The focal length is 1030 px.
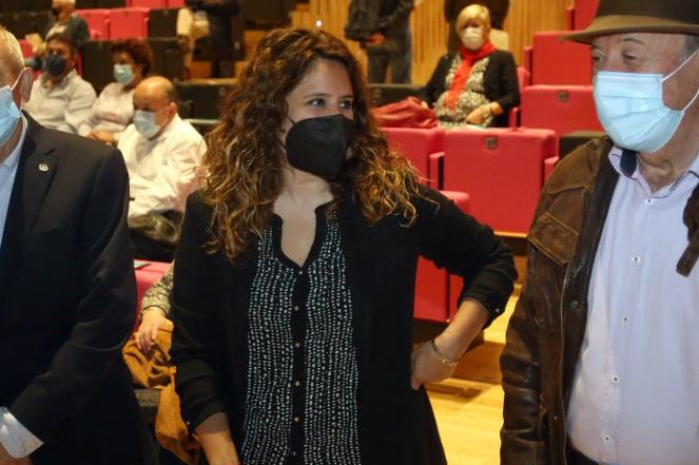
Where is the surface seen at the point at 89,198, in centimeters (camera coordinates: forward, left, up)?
(177, 45, 6)

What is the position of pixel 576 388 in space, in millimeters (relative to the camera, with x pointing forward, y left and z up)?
(1412, -304, -209)

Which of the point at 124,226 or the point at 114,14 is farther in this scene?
the point at 114,14

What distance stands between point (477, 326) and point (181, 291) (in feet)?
1.51

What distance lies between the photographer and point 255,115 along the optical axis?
160 centimetres

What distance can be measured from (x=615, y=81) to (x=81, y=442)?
108cm

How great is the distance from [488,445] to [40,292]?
1538 mm

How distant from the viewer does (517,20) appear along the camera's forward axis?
7.34 meters

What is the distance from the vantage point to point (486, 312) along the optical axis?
1.65 metres

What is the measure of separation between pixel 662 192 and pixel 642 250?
82 millimetres

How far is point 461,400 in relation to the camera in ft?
10.6

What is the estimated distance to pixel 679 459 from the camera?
134 cm

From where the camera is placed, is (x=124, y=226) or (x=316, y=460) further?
(x=124, y=226)

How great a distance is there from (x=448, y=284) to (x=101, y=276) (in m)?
1.81

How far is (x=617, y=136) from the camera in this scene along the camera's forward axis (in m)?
1.32

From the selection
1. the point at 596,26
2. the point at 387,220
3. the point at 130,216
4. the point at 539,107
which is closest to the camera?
the point at 596,26

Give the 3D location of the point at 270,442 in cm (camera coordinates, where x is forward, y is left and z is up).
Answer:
(153, 12, -31)

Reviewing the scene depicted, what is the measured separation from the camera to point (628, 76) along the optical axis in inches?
52.4

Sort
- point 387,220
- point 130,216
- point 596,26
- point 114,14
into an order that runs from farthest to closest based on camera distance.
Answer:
point 114,14
point 130,216
point 387,220
point 596,26

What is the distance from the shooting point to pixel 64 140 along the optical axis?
1828 millimetres

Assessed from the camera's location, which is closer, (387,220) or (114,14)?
(387,220)

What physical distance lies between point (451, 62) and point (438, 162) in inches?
41.4

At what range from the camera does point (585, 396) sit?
1397 millimetres
